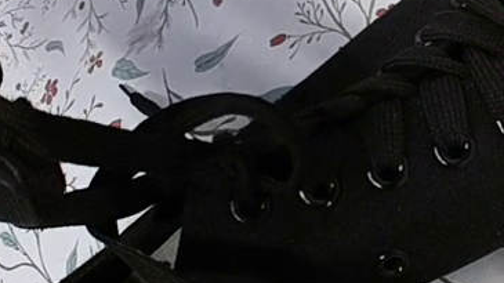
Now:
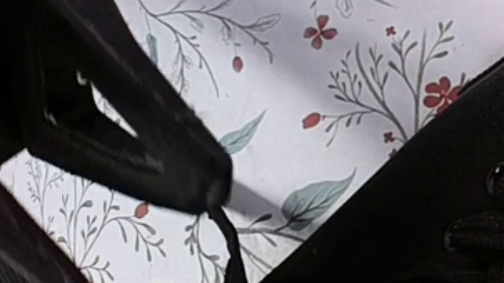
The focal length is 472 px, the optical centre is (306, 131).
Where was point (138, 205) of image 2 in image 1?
[111, 122]
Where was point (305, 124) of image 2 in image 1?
[272, 43]
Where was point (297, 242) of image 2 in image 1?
hidden
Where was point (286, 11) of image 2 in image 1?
out of view
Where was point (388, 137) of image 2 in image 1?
hidden
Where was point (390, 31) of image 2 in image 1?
out of view
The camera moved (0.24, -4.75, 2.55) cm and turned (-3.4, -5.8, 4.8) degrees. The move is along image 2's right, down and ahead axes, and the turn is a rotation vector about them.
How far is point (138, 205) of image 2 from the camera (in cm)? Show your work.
Same point in image 1: (111, 122)
Lens distortion: too large to triangulate
Estimated depth: about 21.8 cm
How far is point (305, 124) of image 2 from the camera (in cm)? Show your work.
Same point in image 1: (272, 43)
Lens distortion: small
With the camera's turn undone = (272, 43) rotated by (3.4, 5.8, -4.8) degrees = (311, 15)
Shift in y = 15 - 124 = -109 px
Pixels from centre = 15 - 131 = -116 px
Depth = (focal length * move down - pixels from centre * move ahead) / shift = (472 * (-4.75) - (-116) * 2.55) / (-109) = (-2242 - (-295.8)) / (-109) = -1946.2 / (-109) = 17.9 cm
